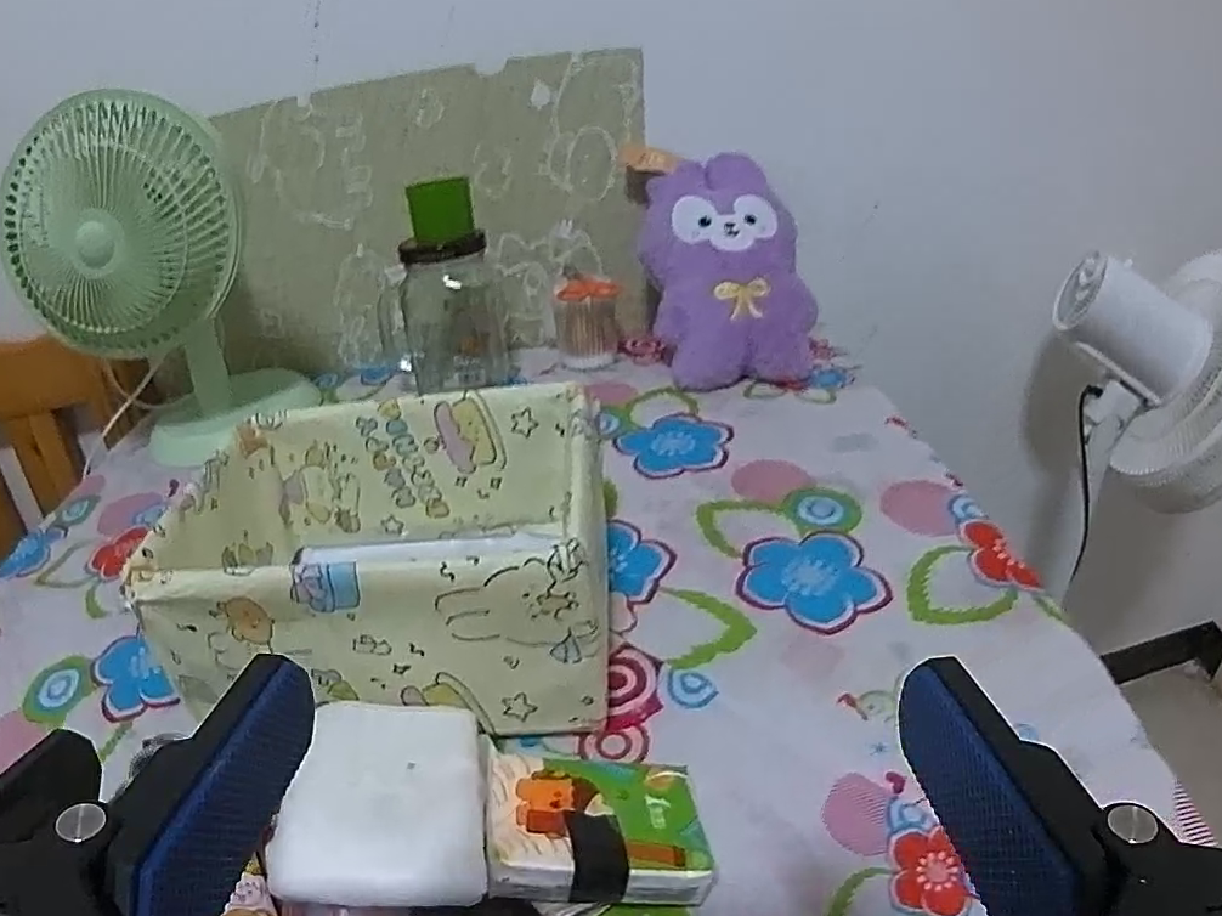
[INFO] estimated depth of the yellow cartoon-print fabric box at [384, 563]: 10.0 in
[INFO] 3D distance between the white cloth at [384, 798] and the purple plush toy at [716, 244]: 19.5 in
[INFO] 3D dist the white floor fan at [1201, 360] to the yellow cartoon-print fabric box at [384, 563]: 28.8 in
[INFO] the purple plush toy at [716, 244] breadth: 4.6 in
